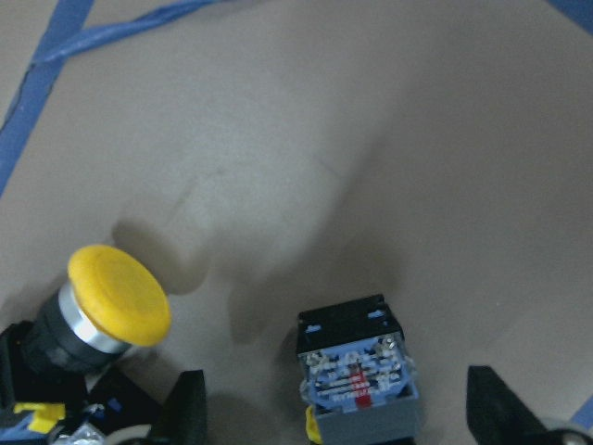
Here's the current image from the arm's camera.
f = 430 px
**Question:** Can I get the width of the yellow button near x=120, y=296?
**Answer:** 4 cm

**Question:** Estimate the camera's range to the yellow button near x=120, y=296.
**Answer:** 13 cm

